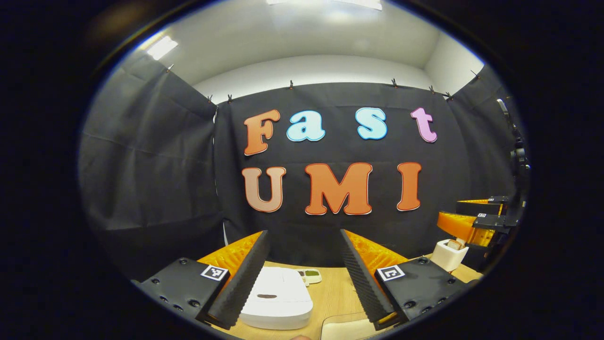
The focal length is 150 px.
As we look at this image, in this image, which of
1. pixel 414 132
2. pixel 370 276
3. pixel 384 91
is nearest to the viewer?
pixel 370 276

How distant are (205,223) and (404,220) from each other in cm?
117.2

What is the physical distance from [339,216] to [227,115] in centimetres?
122.0

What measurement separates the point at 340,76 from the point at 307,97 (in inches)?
18.29

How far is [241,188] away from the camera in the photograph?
1019 millimetres

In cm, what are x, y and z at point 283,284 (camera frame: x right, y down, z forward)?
(-6.5, 43.8, 38.5)

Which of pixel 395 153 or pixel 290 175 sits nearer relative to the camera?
pixel 395 153

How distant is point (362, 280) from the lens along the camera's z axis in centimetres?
6.8

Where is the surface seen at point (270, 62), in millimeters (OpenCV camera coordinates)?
(-344, -1376, 1197)

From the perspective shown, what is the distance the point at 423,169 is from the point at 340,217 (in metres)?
0.531

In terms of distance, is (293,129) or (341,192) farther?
(293,129)

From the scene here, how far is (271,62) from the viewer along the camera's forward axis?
3.926ft

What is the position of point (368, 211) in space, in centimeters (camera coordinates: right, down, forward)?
(34.2, 21.9, 69.9)

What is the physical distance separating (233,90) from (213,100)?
26.4 cm

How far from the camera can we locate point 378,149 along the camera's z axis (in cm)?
71.9

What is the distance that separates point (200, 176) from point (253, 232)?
56.6 cm

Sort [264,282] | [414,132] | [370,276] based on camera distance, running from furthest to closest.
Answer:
[414,132] → [264,282] → [370,276]

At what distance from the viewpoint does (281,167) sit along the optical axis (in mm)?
888

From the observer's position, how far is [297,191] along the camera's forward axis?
838 millimetres

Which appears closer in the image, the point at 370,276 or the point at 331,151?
the point at 370,276

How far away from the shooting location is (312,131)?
0.853 metres

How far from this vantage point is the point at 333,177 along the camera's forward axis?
0.767 metres

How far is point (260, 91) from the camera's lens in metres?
1.126
